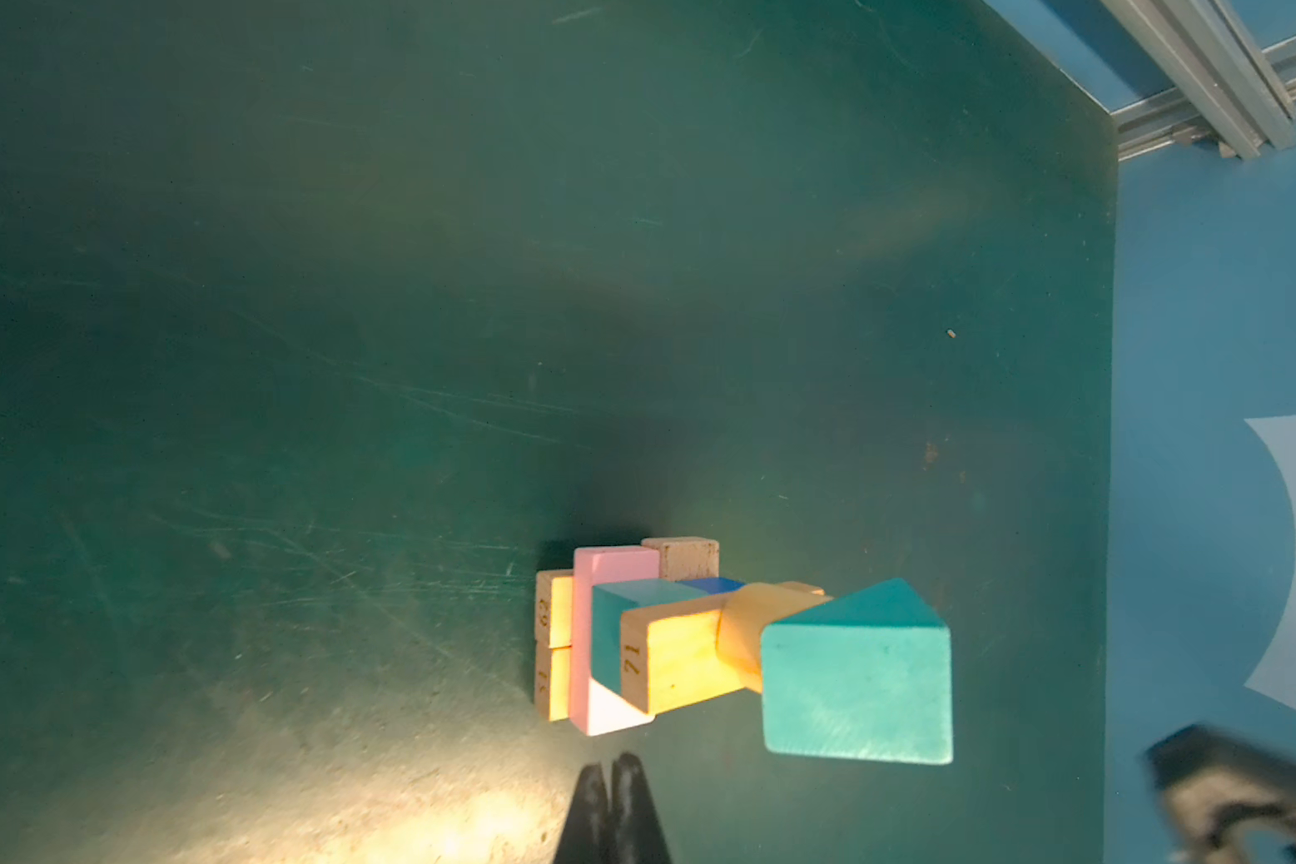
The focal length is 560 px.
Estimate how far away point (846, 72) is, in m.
0.308
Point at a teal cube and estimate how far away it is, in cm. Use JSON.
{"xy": [861, 655], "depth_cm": 12.5}
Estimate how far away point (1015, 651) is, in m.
0.416
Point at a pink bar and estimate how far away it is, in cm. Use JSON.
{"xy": [599, 711], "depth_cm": 19.5}
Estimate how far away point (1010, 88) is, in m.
0.403
